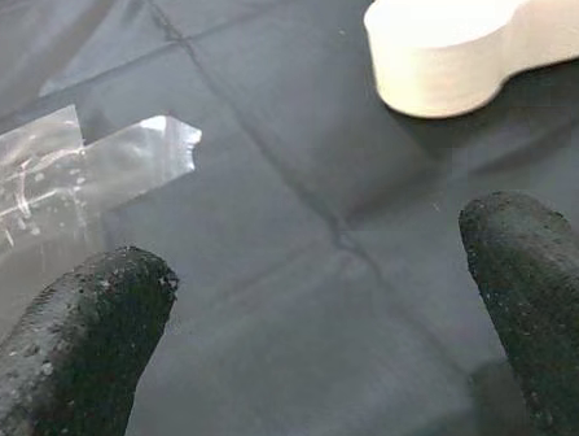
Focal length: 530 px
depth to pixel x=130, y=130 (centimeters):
27
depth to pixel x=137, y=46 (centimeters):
33
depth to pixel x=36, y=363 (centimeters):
6
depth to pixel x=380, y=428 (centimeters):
15
